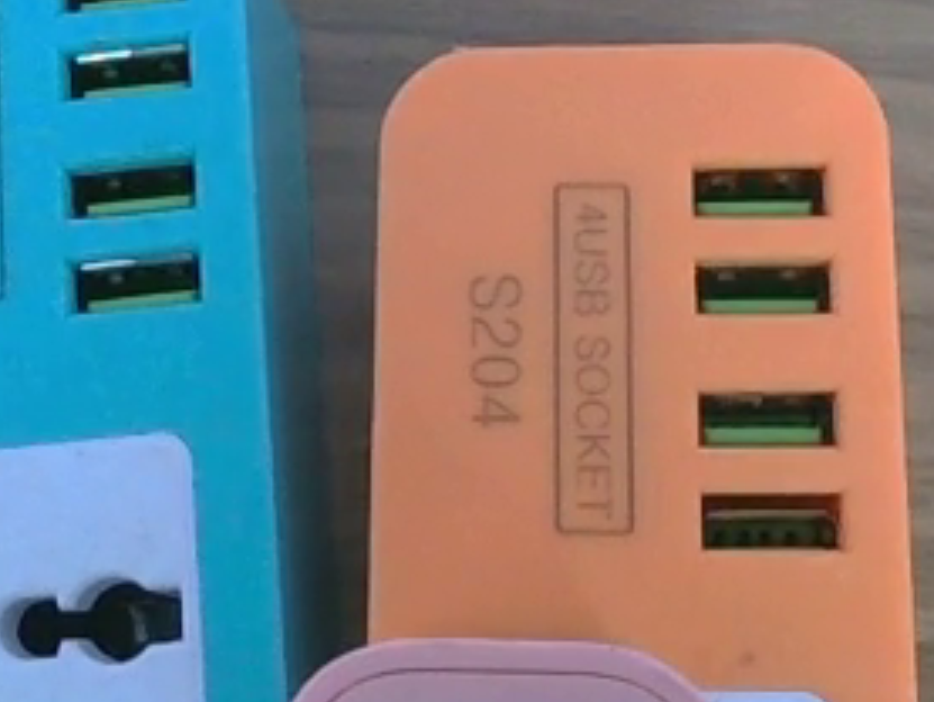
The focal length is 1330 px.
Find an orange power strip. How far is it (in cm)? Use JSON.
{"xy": [635, 447], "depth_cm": 12.0}
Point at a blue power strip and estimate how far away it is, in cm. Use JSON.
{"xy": [42, 437], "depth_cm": 12.3}
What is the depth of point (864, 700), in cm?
11.5
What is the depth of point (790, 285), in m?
0.123
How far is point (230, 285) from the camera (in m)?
0.125
